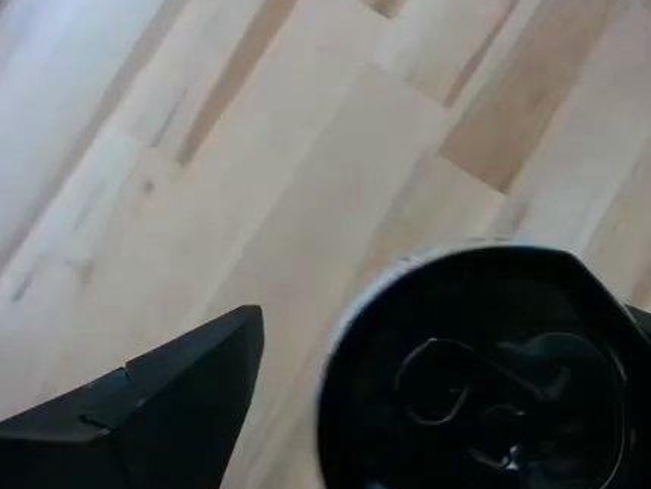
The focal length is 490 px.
Q1. Camera distance of the point at (606,53)? Use centimeters. Tell me briefly.
A1. 22.1 centimetres.

Q2. What's the range from the camera to the point at (357,102)? Use centimeters. Tell me briefly.
A2. Around 23.3 centimetres.

Q3. So how far away from us is the point at (114,230) in this picture? Use centimeters. Answer in a sentence.
A3. Its depth is about 24.1 centimetres.

Q4. Let me know the depth of the point at (592,104). Use centimeters. Tell me briefly.
A4. Close to 22.0 centimetres.

Q5. Guess how far the point at (298,430) is from the lens. Use centimeters. Tell me briefly.
A5. About 22.6 centimetres.

